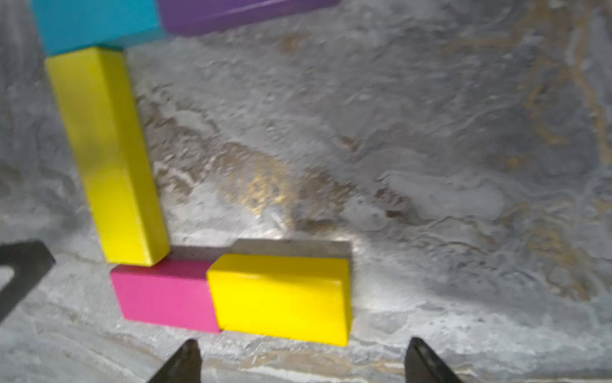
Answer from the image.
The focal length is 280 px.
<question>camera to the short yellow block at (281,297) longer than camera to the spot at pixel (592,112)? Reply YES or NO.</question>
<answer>YES</answer>
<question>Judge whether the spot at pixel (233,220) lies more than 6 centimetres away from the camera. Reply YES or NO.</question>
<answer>YES</answer>
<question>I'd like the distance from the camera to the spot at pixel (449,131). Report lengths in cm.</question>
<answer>I'd say 9.6 centimetres.</answer>
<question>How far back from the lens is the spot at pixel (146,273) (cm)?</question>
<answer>Close to 13.9 centimetres.</answer>
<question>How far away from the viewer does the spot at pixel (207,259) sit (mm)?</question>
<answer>144 millimetres or so.</answer>
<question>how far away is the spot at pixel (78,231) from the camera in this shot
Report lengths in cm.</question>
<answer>I'd estimate 16.7 centimetres.</answer>
